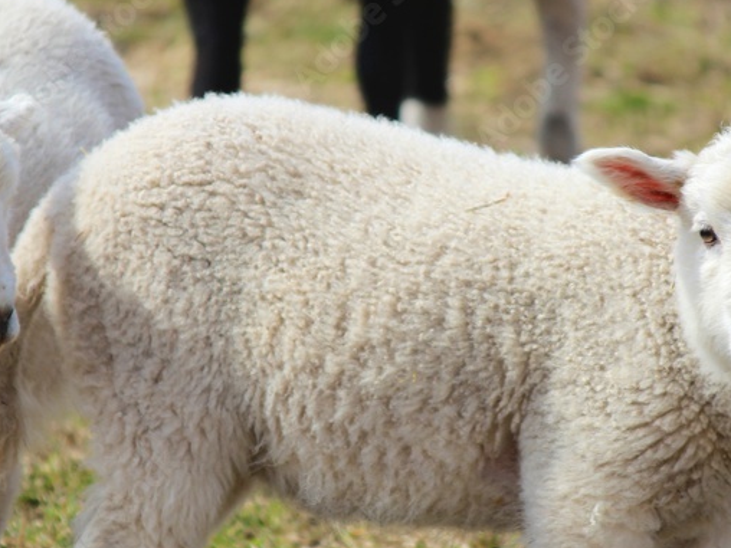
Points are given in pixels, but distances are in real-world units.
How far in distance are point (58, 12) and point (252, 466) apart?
2.26 m

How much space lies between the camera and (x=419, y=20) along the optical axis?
1309cm

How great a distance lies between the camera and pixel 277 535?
9827 millimetres

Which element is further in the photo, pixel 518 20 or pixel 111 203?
pixel 518 20

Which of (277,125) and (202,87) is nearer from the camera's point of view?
(277,125)

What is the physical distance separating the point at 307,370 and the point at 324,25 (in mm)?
10947

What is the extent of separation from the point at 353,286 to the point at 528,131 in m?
8.62

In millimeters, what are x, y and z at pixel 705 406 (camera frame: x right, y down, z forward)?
(648, 252, 6314)

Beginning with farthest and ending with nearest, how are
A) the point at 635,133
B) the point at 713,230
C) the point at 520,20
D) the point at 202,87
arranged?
the point at 520,20 → the point at 635,133 → the point at 202,87 → the point at 713,230

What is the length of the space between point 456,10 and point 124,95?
964 cm

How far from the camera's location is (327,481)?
6.76 metres

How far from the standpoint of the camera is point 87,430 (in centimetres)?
1100

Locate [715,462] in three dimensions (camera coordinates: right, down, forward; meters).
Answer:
(0.67, 0.36, 6.38)

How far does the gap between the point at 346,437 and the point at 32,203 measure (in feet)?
5.21

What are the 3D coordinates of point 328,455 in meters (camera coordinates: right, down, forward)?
(-0.07, 0.37, 6.71)

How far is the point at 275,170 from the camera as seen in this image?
6.98 m

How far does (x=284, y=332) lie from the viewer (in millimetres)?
6690

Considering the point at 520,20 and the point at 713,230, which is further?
the point at 520,20

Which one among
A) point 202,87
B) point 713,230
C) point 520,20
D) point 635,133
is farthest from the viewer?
point 520,20

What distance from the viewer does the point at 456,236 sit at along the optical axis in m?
6.72

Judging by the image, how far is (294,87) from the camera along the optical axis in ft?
52.0

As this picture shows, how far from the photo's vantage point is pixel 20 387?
7164 millimetres

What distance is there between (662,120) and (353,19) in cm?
309
